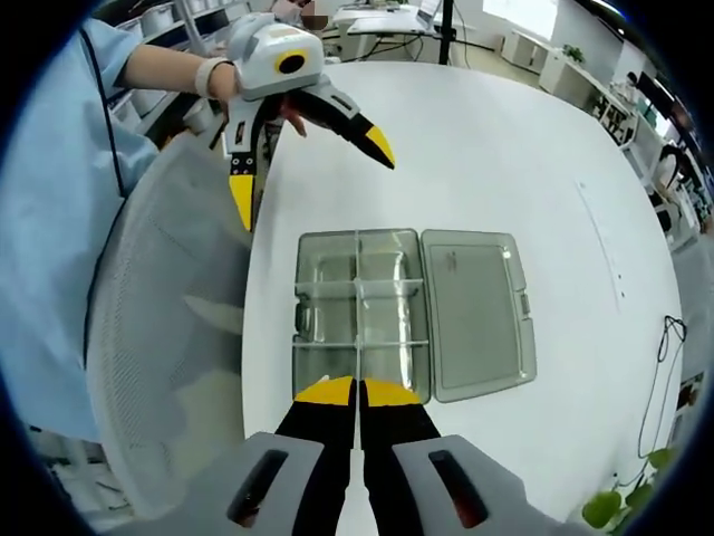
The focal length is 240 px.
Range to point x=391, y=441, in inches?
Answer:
2 inches
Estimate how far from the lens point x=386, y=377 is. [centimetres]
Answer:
21 centimetres
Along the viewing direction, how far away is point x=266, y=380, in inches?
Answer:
9 inches
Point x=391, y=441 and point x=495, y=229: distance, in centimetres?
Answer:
28 centimetres
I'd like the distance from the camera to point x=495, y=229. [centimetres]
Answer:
26 centimetres
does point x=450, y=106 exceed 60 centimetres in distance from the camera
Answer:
No
